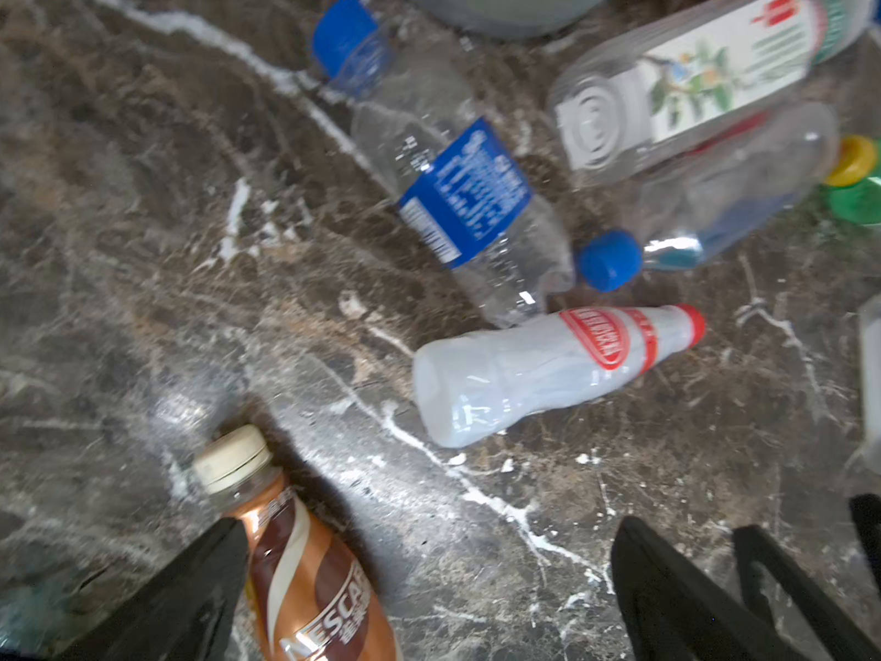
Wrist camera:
Which way would you flick the cap at column 230, row 460, left or right from the camera's view, to shrink its gap to the Pocari Sweat bottle at column 491, row 230?
Answer:
right
Trimming a strip off just one side edge, which side, right or left, would you crop to cut out the brown bottle at column 315, row 604 but keep the Pocari Sweat bottle at column 491, row 230?
Answer:
left
